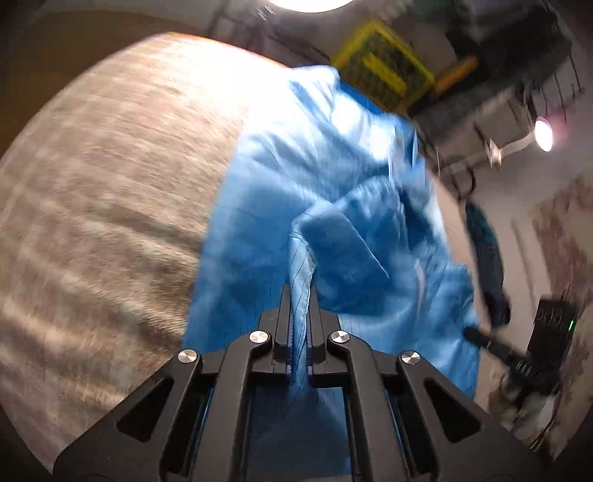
checking depth order, point (184, 232) or point (428, 81) nearer the camera? -> Point (184, 232).
What is the distance between the camera and point (225, 369)? -> 61 mm.
What's the depth of point (177, 263) in this frame? -> 131 mm.
Please determine whether point (186, 305) is closer to the camera than point (258, 353). True or false? -> False.
how far is it point (110, 290) to point (428, 81) -> 1046 mm.
What depth would a depth sensor at the camera report for point (110, 290)? -> 100 mm.
Any idea how far point (184, 232) is from point (186, 305)? -> 49 mm.
